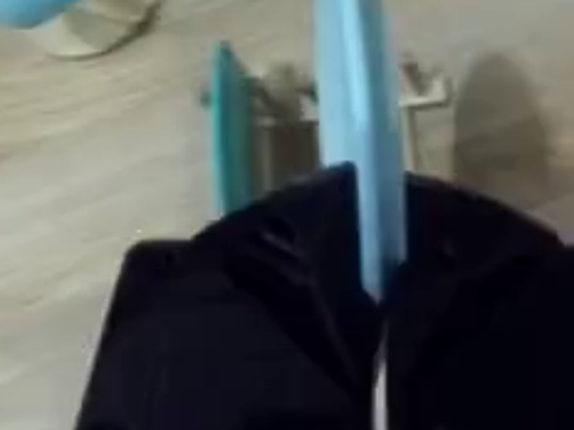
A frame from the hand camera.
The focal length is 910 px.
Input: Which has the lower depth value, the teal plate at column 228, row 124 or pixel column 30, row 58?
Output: Should be the teal plate at column 228, row 124.
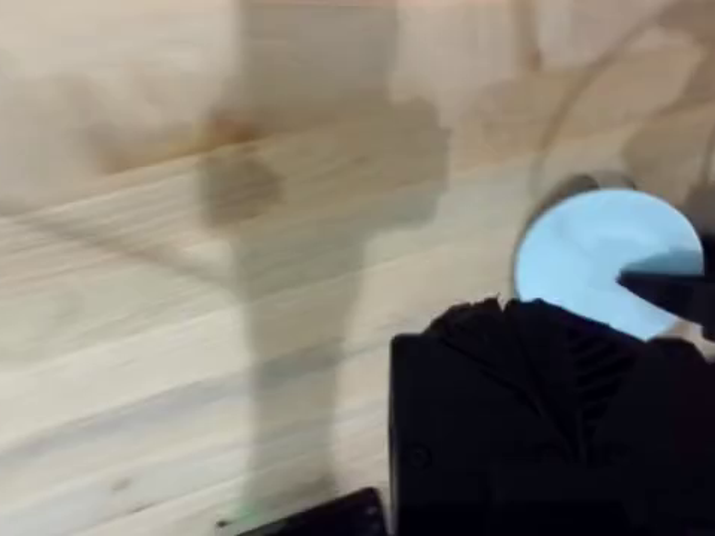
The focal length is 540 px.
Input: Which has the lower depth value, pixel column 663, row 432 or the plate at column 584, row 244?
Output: Should be pixel column 663, row 432.
